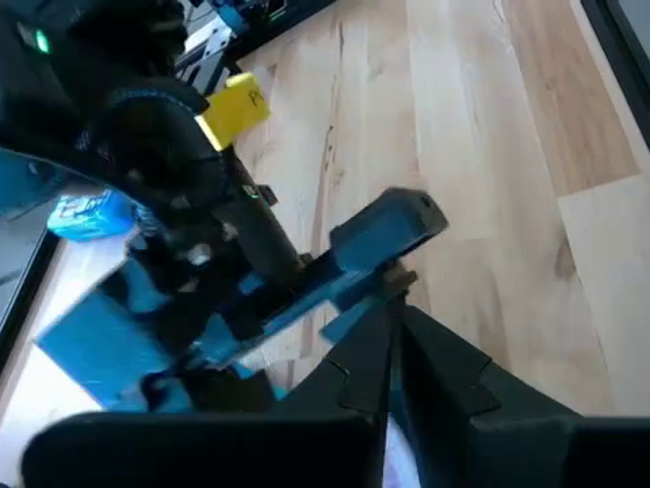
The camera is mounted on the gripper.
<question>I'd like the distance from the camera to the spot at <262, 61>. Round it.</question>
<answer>Depth: 23 inches.</answer>
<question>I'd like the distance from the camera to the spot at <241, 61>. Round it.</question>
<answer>Depth: 25 inches.</answer>
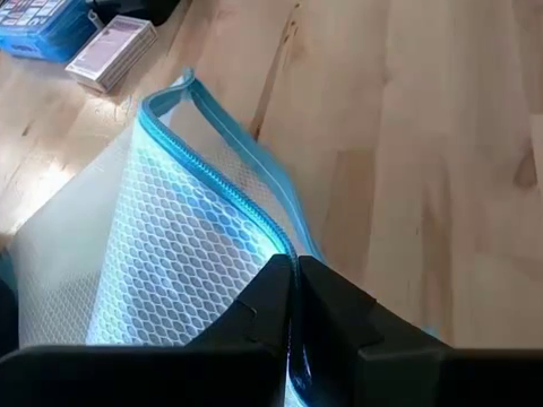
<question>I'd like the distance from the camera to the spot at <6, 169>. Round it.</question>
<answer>Depth: 15 inches.</answer>
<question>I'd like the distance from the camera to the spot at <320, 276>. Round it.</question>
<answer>Depth: 3 inches.</answer>
